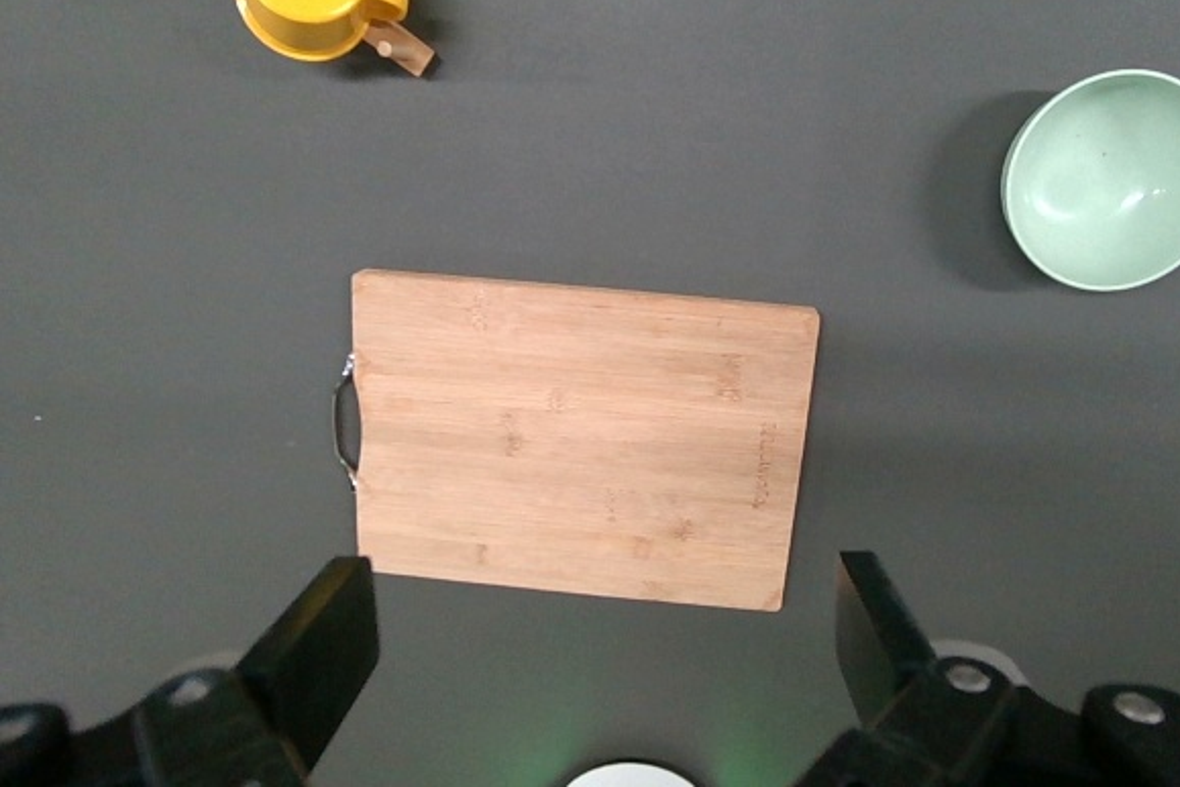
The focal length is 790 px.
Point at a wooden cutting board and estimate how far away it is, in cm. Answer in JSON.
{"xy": [567, 439], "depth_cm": 57.9}
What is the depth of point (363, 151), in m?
0.551
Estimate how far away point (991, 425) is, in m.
0.574
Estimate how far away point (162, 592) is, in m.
0.639
